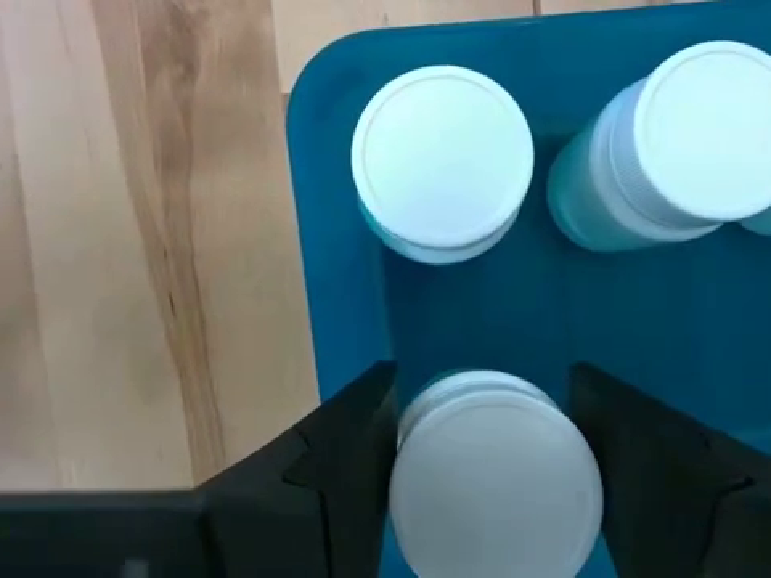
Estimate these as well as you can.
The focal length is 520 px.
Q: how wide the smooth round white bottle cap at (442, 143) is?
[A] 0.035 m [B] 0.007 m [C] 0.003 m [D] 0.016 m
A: A
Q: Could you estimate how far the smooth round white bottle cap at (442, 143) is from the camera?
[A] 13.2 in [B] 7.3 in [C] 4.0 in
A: C
